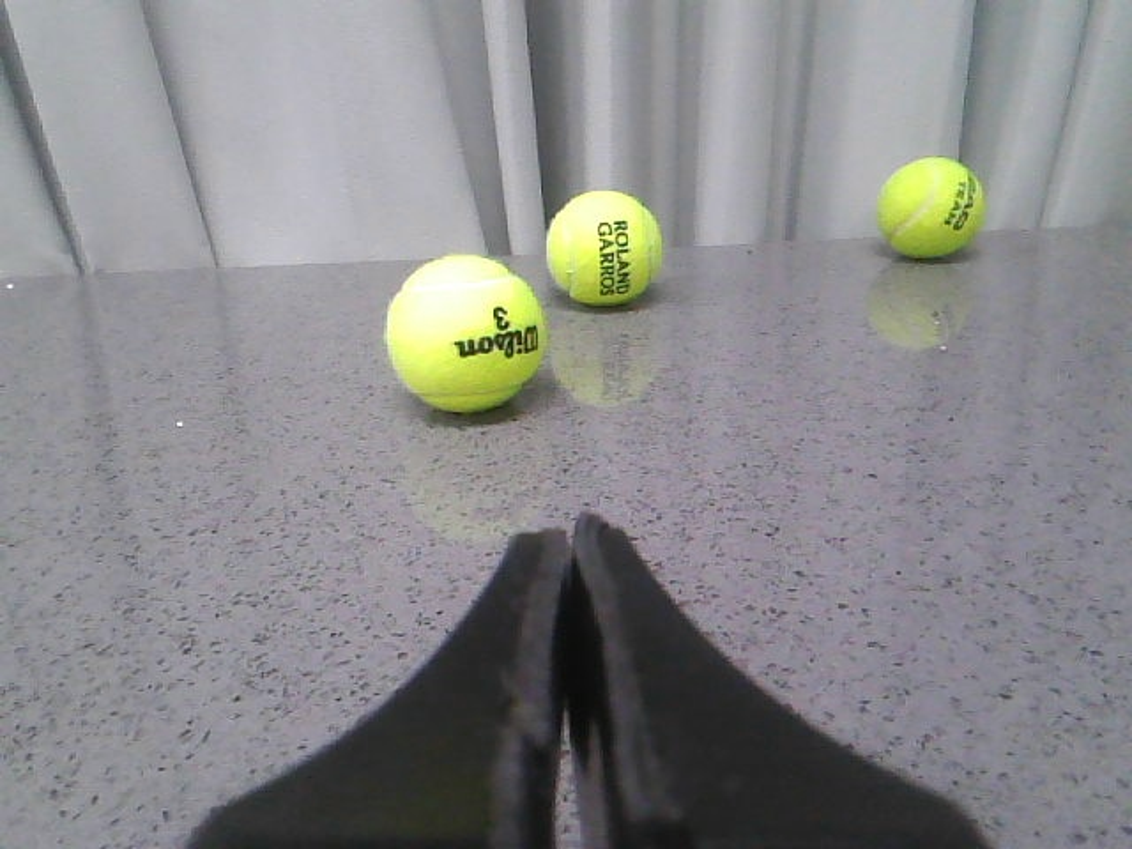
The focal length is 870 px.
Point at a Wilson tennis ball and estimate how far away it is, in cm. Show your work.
Location: (466, 326)
Edges: (402, 285), (526, 382)
Span in the image = √((526 - 402)² + (382 - 285)²) = 157 px
Actual span ≈ 6.5 cm
Depth = focal length × actual span / span in the image = 870 × 6.5 / 157 = 36.0 cm
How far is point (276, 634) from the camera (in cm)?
24.7
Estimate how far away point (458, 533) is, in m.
0.292
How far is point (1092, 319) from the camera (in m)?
0.461
